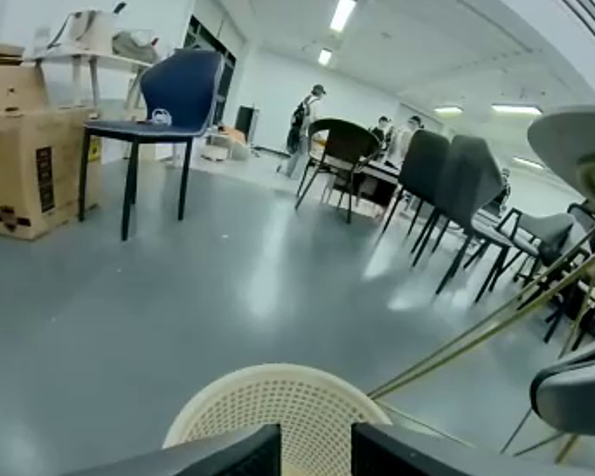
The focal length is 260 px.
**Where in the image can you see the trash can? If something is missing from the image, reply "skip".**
[230, 405]

